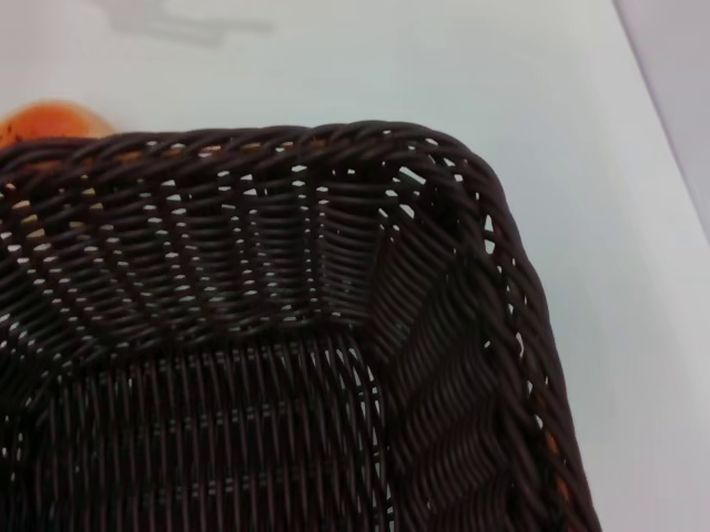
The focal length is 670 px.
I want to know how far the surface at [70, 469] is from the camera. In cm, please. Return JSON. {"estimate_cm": 28.3}
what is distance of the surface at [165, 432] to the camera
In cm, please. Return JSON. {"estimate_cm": 29.2}
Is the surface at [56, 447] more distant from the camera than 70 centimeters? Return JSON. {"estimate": false}
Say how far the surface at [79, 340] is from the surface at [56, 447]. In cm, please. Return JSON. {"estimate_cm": 4.5}
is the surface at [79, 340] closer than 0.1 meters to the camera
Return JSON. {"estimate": false}
